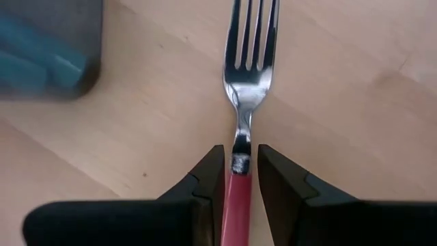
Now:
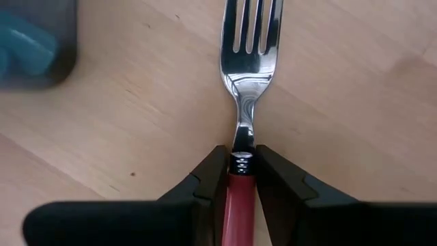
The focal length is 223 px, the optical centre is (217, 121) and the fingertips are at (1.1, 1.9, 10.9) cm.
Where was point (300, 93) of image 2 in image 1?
[293, 103]
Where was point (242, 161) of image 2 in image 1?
[240, 161]
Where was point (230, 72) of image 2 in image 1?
[232, 82]
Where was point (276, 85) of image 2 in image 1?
[272, 95]
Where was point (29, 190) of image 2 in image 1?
[52, 187]
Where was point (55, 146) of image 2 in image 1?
[78, 149]
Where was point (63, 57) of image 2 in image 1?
[90, 73]
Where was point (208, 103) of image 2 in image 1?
[212, 112]
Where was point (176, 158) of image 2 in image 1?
[181, 161]
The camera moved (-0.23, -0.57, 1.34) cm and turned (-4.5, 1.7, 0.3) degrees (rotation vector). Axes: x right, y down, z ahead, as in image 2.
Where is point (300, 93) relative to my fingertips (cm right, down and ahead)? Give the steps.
Match in image 1: (293, 103)
Lens distortion: small
Corrected for the turn = (293, 103) rotated by (4.5, -1.7, -0.3) degrees = (286, 85)
Shift in x = 286 - 300 = -14 px
Pixels from centre = 286 - 217 = 69 px
Depth = (focal length × move right - pixels from centre × move ahead) / shift = (223 × (-0.23) - 69 × 1.34) / (-14) = (-51.29 - 92.46) / (-14) = -143.75 / (-14) = 10.3 cm
Right of the camera = (x - centre x) × depth / focal length = (300 - 217) × 10.3 / 223 = 3.8 cm
Down from the camera = (y - centre y) × depth / focal length = (93 - 121) × 10.3 / 223 = -1.3 cm
Offset = (right, down, depth) - fingertips = (3.8, -1.3, 10.3) - (1.1, 1.9, 10.9) = (2.7, -3.2, -0.6) cm
Is that point where the fingertips would close? no
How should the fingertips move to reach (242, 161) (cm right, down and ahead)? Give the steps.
Match in image 1: (240, 161)
Lens distortion: small
Corrected for the turn = (240, 161) rotated by (4.5, -1.7, -0.3) degrees = (233, 143)
Shift in y = 143 - 161 = -18 px
Pixels from centre = 143 - 121 = 22 px
Depth = (focal length × move down - pixels from centre × move ahead) / shift = (223 × (-0.57) - 22 × 1.34) / (-18) = (-127.11 - 29.48) / (-18) = -156.59 / (-18) = 8.7 cm
Right of the camera = (x - centre x) × depth / focal length = (242 - 217) × 8.7 / 223 = 1.0 cm
Down from the camera = (y - centre y) × depth / focal length = (161 - 121) × 8.7 / 223 = 1.6 cm
Offset = (right, down, depth) - fingertips = (1.0, 1.6, 8.7) - (1.1, 1.9, 10.9) = (-0.1, -0.3, -2.2) cm
Is that point where the fingertips would close? maybe
